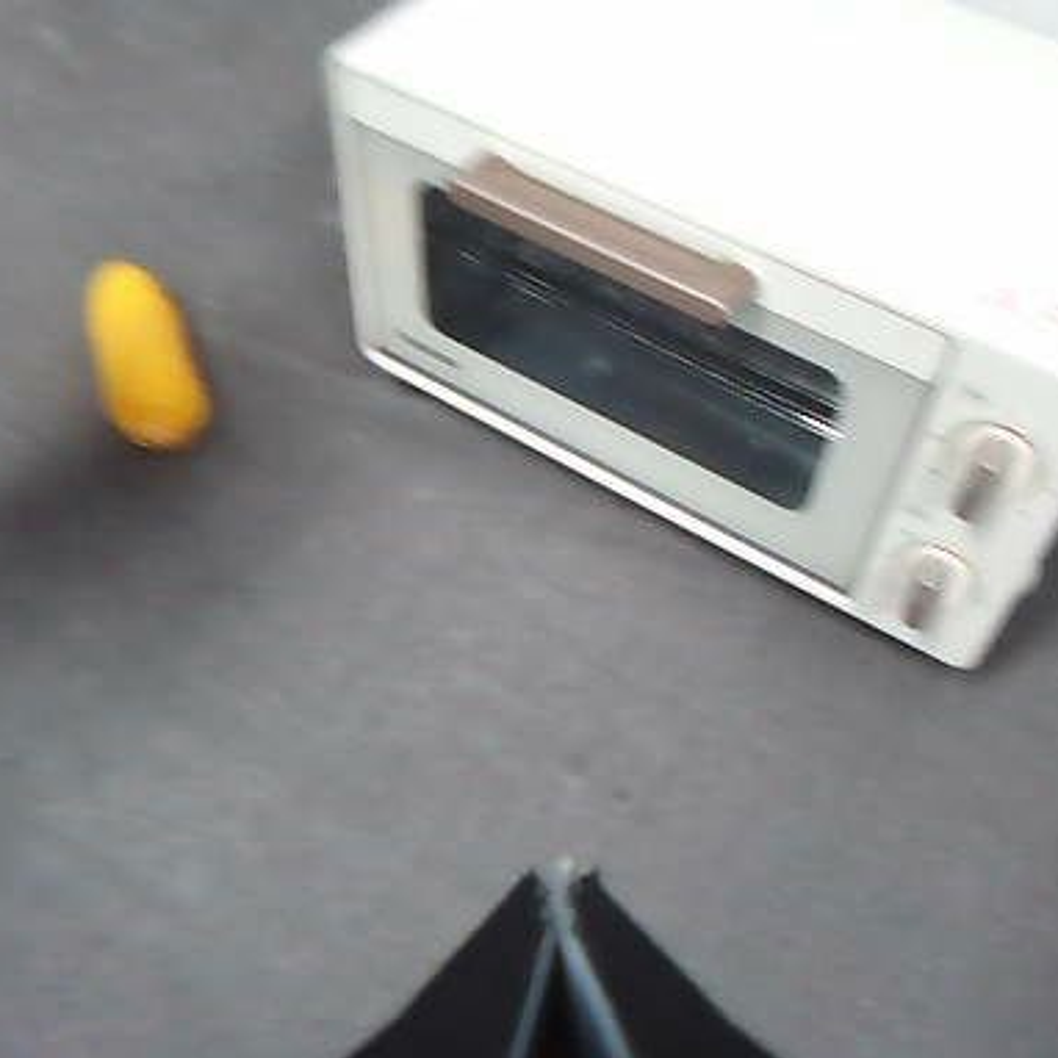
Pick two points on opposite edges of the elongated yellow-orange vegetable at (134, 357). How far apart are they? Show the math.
Actual span ≈ 5.2 cm
Edges: (94, 370), (189, 340)
Apparent span = sqrt((189 - 94)^2 + (370 - 340)^2) = 100 px
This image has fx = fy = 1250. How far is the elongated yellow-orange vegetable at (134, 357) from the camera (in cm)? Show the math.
Depth = focal length * actual span / apparent span = 1250 * 5.2 / 100 = 65.0 cm
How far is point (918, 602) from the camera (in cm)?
54.8
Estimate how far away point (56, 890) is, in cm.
53.1
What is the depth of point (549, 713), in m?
0.595
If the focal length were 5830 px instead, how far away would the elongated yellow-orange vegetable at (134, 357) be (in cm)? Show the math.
Depth = focal length * actual span / apparent span = 5830 * 5.2 / 100 = 303.2 cm
